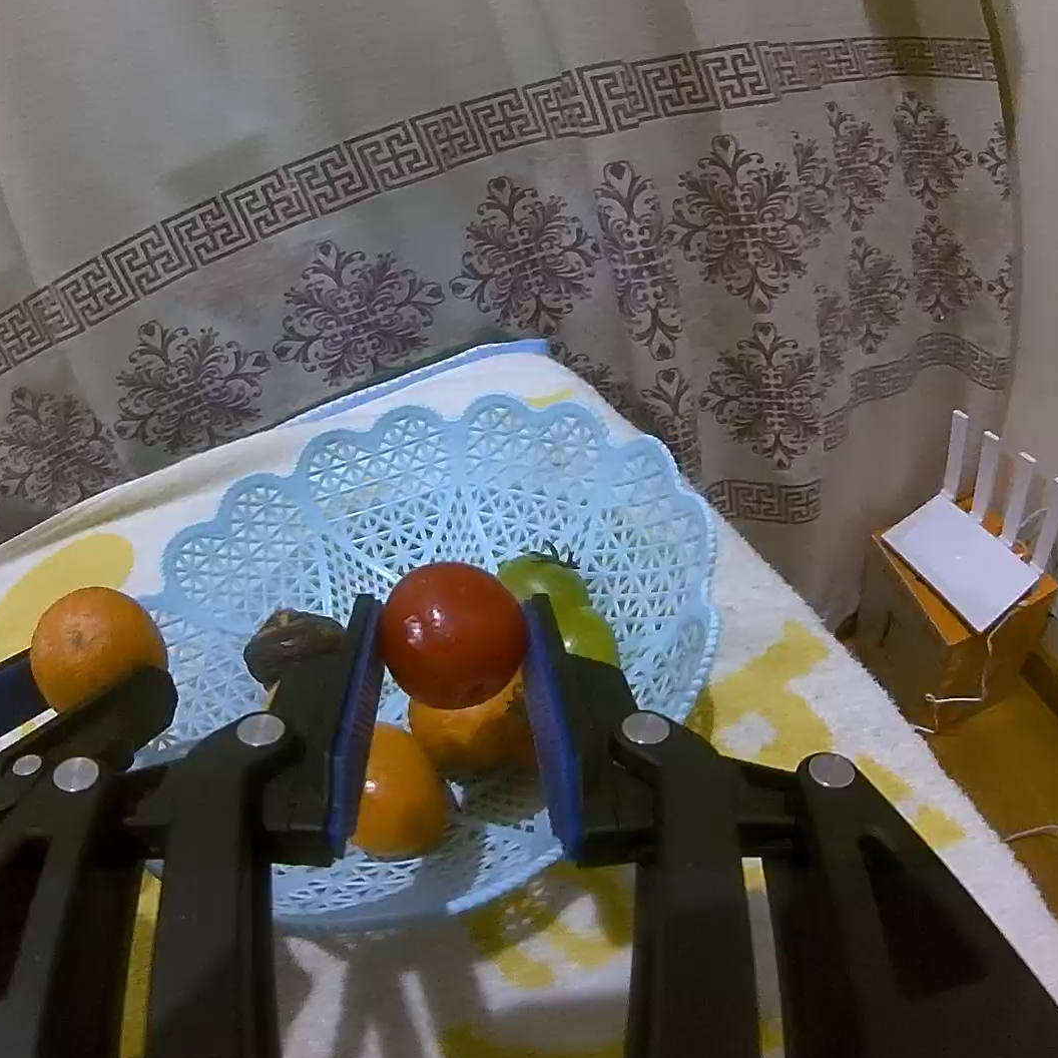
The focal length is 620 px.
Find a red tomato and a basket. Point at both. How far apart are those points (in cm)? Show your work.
Red tomato: pixel (451, 624), depth ≈ 10.8 cm
Basket: pixel (506, 479), depth ≈ 25.6 cm
Difference in the image plane ≈ 3.2 cm
Depth difference = 25.6 - 10.8 = 14.8 cm
Straight-line distance = √(difference in the image plane² + depth difference²) = √(3.2² + 14.8²) = 15.1 cm
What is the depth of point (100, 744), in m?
0.104
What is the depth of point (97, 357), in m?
0.447
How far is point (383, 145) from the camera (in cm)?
42.1
